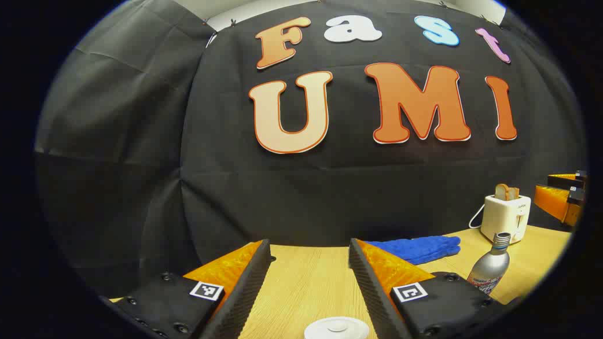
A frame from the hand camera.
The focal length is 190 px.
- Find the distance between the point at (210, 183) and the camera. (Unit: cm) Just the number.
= 68.4
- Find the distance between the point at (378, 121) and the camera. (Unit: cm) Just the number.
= 54.3
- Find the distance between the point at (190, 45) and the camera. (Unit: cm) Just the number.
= 59.9
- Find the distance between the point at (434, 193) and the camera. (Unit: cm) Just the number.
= 50.5
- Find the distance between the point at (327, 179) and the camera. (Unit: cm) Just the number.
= 61.9
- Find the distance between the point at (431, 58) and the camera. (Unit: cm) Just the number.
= 44.3
